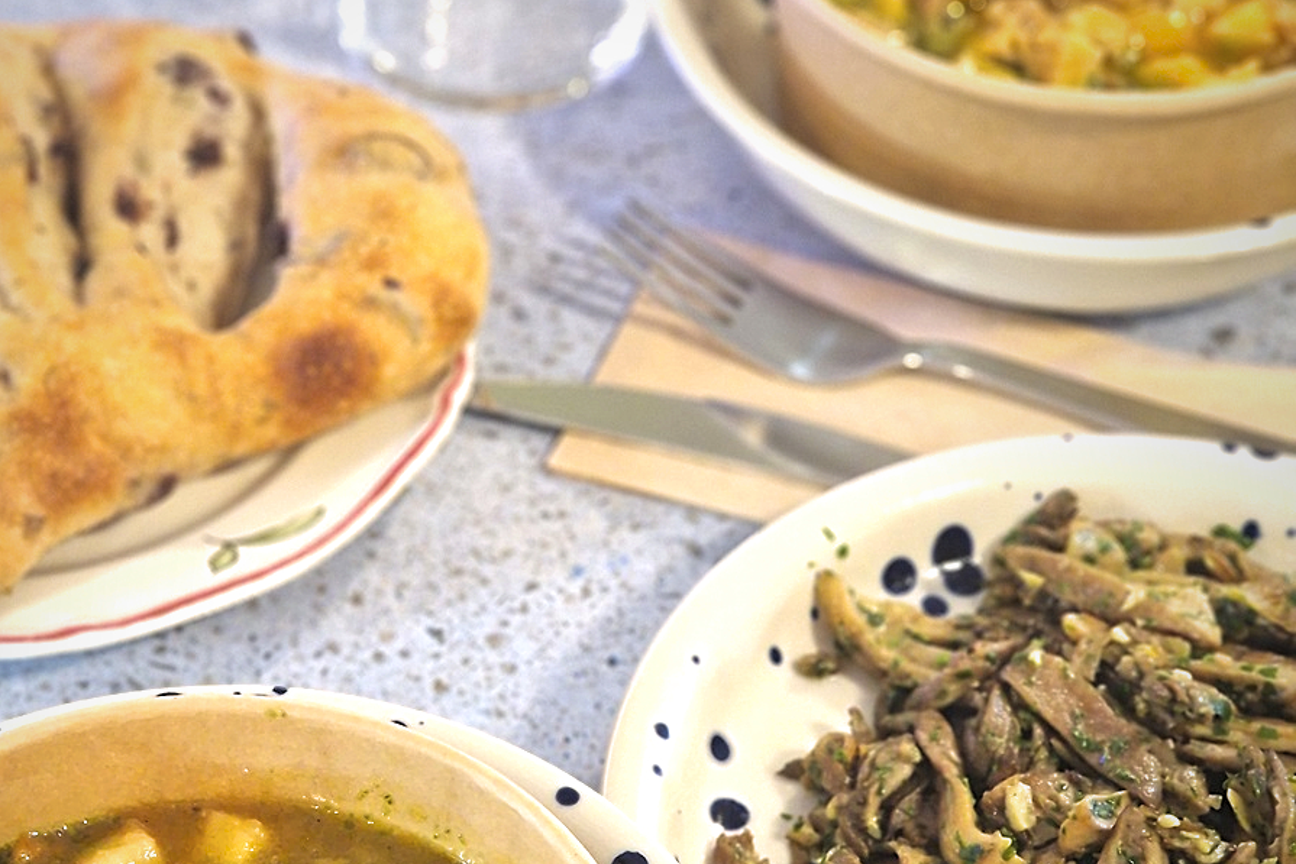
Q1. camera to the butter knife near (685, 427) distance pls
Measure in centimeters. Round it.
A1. About 70 cm.

